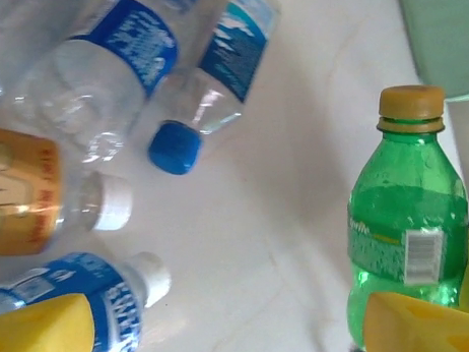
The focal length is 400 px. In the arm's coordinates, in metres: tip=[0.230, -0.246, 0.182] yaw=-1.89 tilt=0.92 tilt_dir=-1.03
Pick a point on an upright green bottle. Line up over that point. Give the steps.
Upright green bottle: pixel (408, 228)
Where the gripper would land: (67, 283)
Gap right in the image ≈ 0.134 m
Gap up in the image ≈ 0.023 m
Image right, in the arm's axes = (cos(yaw), sin(yaw)) = (cos(-1.89), sin(-1.89)) = (-0.314, -0.949)
Image up, in the arm's axes = (-sin(yaw), cos(yaw)) = (0.949, -0.314)
Move = gap right × image right + gap up × image up = 0.134 × (-0.314, -0.949) + 0.023 × (0.949, -0.314) = (-0.020, -0.134) m
Target = tip + move = (0.230, -0.246) + (-0.020, -0.134) = (0.210, -0.380) m
Length of the move = √((-0.020)² + (-0.134)²) = 0.135 m
Lined up already (within 0.02 m)? 0.135 ≥ 0.02, so no
